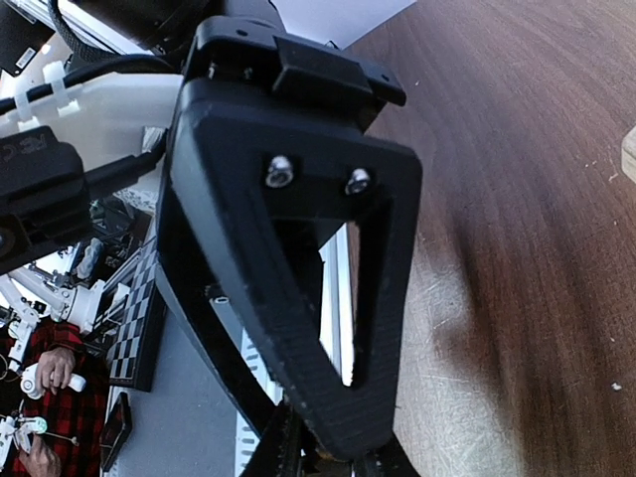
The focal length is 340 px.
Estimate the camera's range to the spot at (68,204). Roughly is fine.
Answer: 7 cm
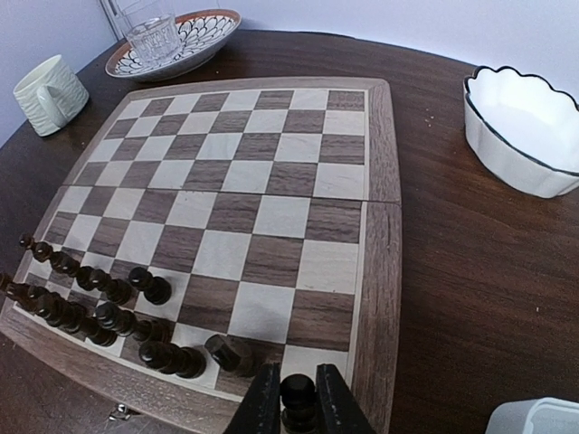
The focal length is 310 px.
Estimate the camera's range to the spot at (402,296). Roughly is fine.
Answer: 17 cm
